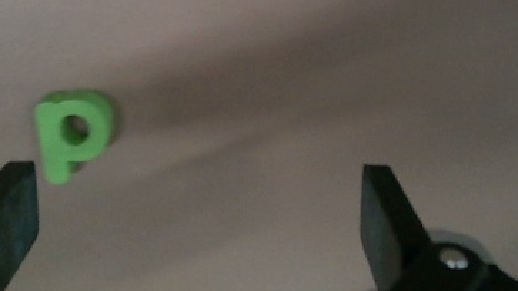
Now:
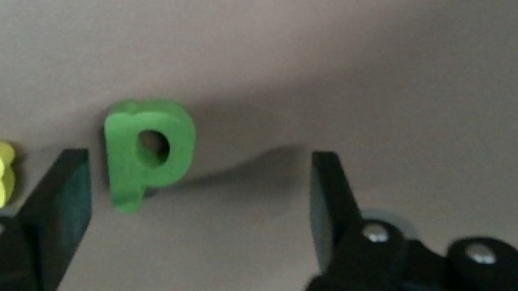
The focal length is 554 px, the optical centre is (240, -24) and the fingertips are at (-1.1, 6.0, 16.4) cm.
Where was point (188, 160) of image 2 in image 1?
[106, 138]
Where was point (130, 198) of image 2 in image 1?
[59, 172]
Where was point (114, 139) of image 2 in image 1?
[43, 123]
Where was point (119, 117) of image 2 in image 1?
[46, 105]
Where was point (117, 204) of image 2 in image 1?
[48, 176]
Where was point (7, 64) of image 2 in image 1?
out of view
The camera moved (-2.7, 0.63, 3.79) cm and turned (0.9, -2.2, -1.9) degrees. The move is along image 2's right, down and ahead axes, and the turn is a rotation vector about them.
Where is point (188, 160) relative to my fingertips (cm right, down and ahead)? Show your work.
Match in image 1: (106, 138)
Lens distortion: small
Without the rotation = (106, 138) rotated by (-0.9, 2.2, 1.9) degrees = (122, 142)
Parallax in x = 122 - 188 = -66 px
Pixels from centre = 122 - 240 = -118 px
Depth = (focal length * move right - pixels from centre * move ahead) / parallax = (554 * (-2.7) - (-118) * 3.79) / (-66) = (-1495.8 - (-447.22)) / (-66) = -1048.58 / (-66) = 15.9 cm
Right of the camera = (x - centre x) * depth / focal length = (188 - 240) * 15.9 / 554 = -1.5 cm
Down from the camera = (y - centre y) * depth / focal length = (160 - (-24)) * 15.9 / 554 = 5.3 cm
Offset = (right, down, depth) - fingertips = (-1.5, 5.3, 15.9) - (-1.1, 6.0, 16.4) = (-0.4, -0.7, -0.5) cm
Would closing now pinch that exact spot? yes
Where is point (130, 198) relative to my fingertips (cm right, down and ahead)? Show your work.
Match in image 1: (59, 172)
Lens distortion: small
Without the rotation = (59, 172) rotated by (-0.9, 2.2, 1.9) degrees = (75, 174)
Parallax in x = 75 - 130 = -55 px
Pixels from centre = 75 - 240 = -165 px
Depth = (focal length * move right - pixels from centre * move ahead) / parallax = (554 * (-2.7) - (-165) * 3.79) / (-55) = (-1495.8 - (-625.35)) / (-55) = -870.45 / (-55) = 15.8 cm
Right of the camera = (x - centre x) * depth / focal length = (130 - 240) * 15.8 / 554 = -3.1 cm
Down from the camera = (y - centre y) * depth / focal length = (198 - (-24)) * 15.8 / 554 = 6.3 cm
Offset = (right, down, depth) - fingertips = (-3.1, 6.3, 15.8) - (-1.1, 6.0, 16.4) = (-2.0, 0.3, -0.6) cm
Would closing now pinch that exact spot? maybe
